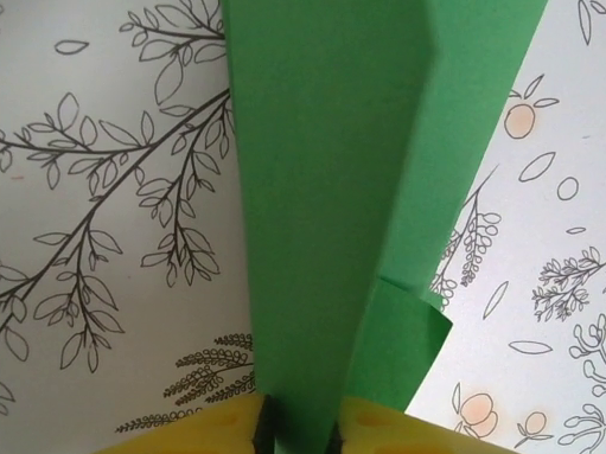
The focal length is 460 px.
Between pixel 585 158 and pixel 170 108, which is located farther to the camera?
pixel 585 158

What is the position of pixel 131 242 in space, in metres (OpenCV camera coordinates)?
(-0.034, 0.003, 0.091)

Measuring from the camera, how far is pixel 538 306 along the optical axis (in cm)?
12.1

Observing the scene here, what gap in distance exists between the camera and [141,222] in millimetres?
91

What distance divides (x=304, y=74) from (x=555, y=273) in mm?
87

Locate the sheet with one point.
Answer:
(357, 140)

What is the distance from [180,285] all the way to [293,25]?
0.178ft

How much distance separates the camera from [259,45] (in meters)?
0.08

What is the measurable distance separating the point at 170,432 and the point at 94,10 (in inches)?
2.97

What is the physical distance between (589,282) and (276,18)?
0.346ft

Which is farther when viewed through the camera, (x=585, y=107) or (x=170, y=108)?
(x=585, y=107)

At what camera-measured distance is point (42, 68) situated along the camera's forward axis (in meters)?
0.08

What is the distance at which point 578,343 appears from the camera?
0.13 m

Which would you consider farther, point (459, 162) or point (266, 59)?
point (459, 162)

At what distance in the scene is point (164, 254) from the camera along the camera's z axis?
0.09 m

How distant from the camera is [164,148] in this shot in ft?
0.30

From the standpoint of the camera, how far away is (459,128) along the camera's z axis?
0.345ft

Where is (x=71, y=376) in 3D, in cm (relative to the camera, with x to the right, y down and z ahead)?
(-4.7, 3.0, 9.1)
